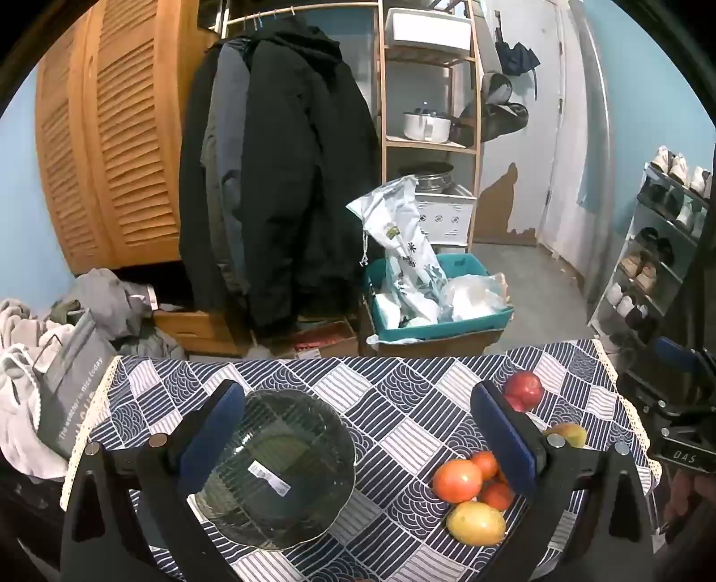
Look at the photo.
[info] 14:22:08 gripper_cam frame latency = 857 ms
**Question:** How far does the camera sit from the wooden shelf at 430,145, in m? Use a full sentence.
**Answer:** The wooden shelf at 430,145 appears at a camera distance of 0.676 m.

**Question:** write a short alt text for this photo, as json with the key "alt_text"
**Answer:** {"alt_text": "robot grippers over a patterned tablecloth with fruit and a dark glass dish, coats and shelves behind"}

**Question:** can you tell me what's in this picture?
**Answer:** a robot's gripper arms reach over a table with a blue and white patterned cloth, a dark glass dish and some fruit, in a cluttered room with hanging coats, shelves and a shoe rack.

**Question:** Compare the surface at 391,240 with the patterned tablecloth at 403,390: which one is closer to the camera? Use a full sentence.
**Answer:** Measured from the camera, the closer of the surface at 391,240 and the patterned tablecloth at 403,390 is the patterned tablecloth at 403,390.

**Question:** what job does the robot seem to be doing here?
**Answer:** probably picking up fruit

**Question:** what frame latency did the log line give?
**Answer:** the log gave a frame latency of 857 ms.

